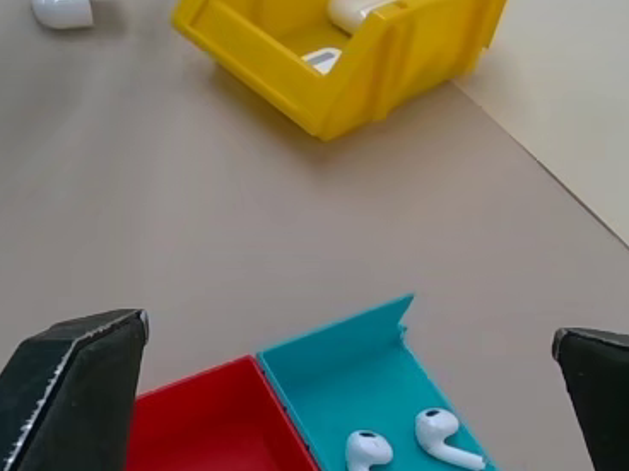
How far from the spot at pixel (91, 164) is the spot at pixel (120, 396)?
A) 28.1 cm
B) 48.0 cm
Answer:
A)
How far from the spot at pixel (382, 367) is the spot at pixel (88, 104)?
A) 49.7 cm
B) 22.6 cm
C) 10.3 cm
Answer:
B)
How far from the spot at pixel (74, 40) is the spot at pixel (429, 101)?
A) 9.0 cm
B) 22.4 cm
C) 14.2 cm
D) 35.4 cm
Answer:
B)
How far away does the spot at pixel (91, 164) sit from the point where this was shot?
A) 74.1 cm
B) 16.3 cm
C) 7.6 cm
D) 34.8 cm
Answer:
D)
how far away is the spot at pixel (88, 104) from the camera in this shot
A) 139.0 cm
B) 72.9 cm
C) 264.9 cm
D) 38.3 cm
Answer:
D)
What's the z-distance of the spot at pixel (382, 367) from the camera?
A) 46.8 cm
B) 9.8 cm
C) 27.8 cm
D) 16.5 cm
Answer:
C)
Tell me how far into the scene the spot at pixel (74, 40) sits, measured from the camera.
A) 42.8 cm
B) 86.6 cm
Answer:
A)
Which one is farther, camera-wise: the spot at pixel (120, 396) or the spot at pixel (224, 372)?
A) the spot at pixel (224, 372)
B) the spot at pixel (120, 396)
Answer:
A)
